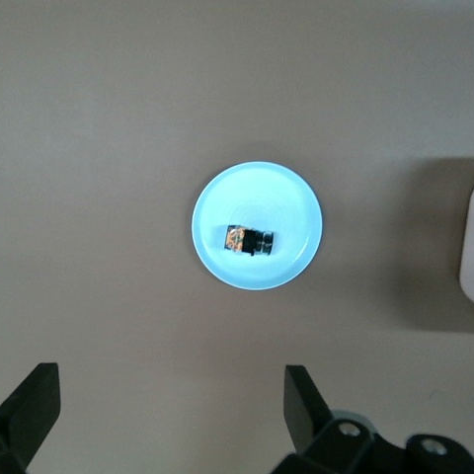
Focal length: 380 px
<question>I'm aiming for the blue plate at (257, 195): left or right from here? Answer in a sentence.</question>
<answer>With respect to the fingers, the blue plate at (257, 195) is located on the right.</answer>
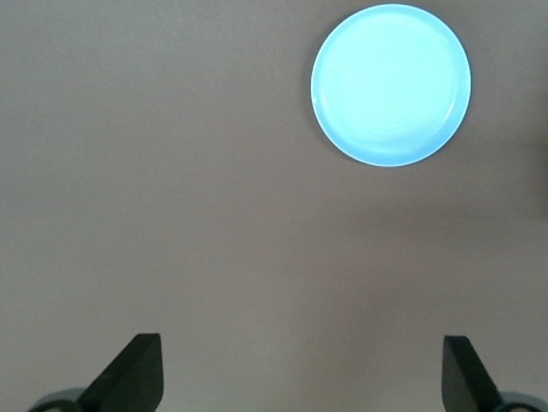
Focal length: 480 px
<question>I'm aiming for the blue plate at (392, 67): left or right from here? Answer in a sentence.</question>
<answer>With respect to the fingers, the blue plate at (392, 67) is located on the right.</answer>
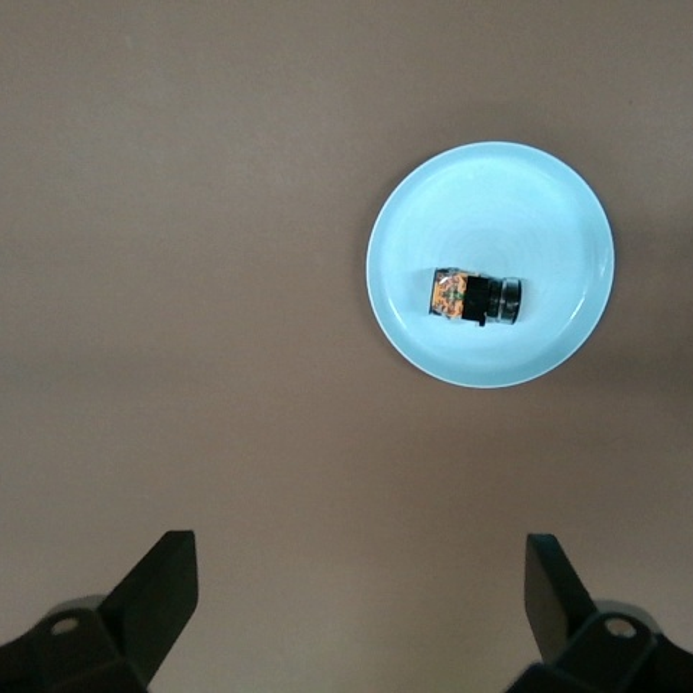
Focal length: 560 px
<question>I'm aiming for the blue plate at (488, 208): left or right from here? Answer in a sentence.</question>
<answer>With respect to the fingers, the blue plate at (488, 208) is located on the right.</answer>
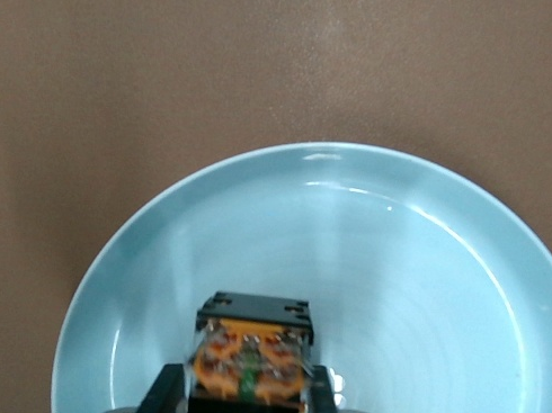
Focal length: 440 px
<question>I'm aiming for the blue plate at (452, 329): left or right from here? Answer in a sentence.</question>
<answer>With respect to the fingers, the blue plate at (452, 329) is located on the right.</answer>
